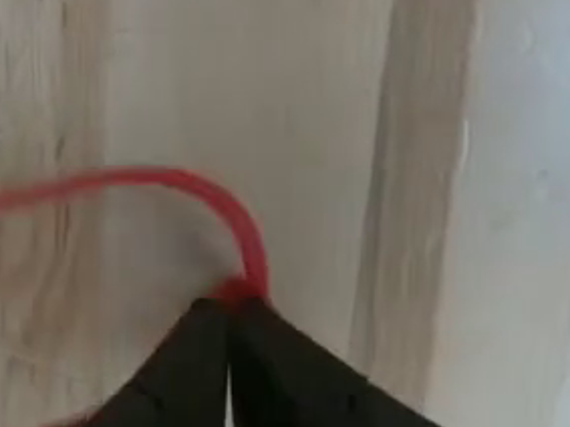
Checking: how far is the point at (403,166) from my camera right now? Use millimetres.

The point at (403,166) sits about 105 mm away.

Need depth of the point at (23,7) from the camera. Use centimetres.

About 8.2 cm.

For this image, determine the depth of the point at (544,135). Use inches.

Approximately 4.4 in.

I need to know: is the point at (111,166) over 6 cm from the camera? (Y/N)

Y

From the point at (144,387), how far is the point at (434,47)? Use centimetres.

6.5 cm or so.

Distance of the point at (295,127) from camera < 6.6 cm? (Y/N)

N

